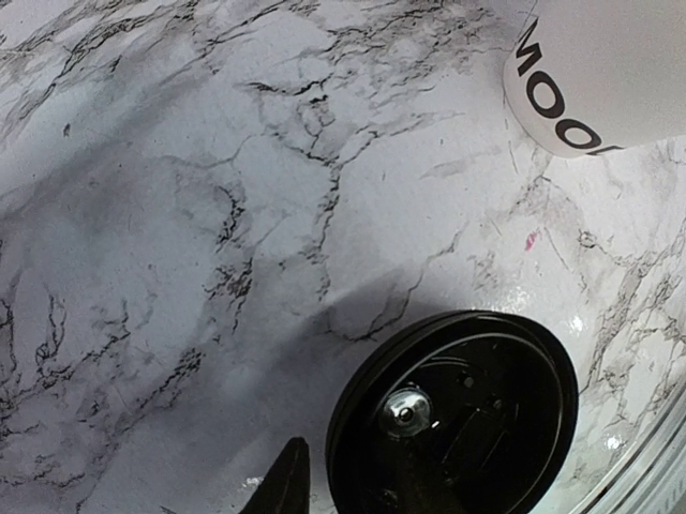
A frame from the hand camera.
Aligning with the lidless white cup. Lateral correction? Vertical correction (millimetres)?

right: 78 mm / up: 108 mm

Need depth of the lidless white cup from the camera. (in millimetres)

86 mm

